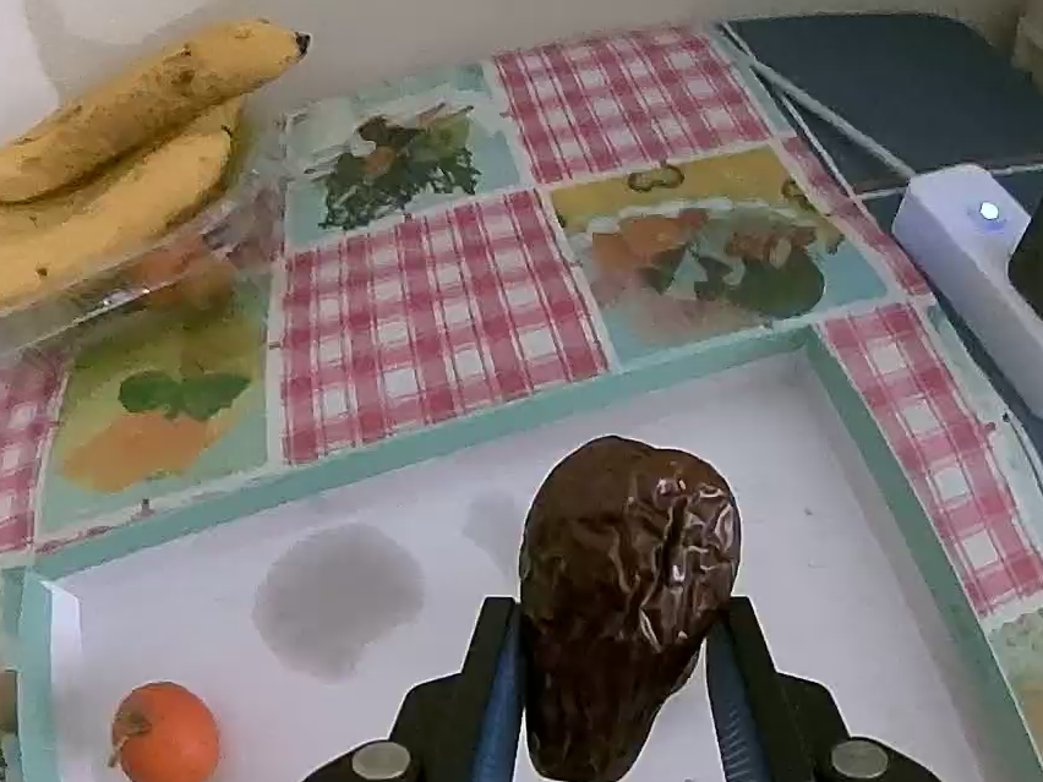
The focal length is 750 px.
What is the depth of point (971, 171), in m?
0.297
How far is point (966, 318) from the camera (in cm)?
28.2
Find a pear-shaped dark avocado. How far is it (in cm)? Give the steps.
Location: (628, 561)
Edges: (521, 595), (706, 632)
Apparent size = √((706 - 521)² + (632 - 595)²) = 189 px
Actual size ≈ 2.7 cm
Distance from the camera = focal length × actual size / apparent size = 750 × 2.7 / 189 = 10.7 cm
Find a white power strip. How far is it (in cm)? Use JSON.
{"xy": [962, 224], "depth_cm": 27.9}
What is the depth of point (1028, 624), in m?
0.218
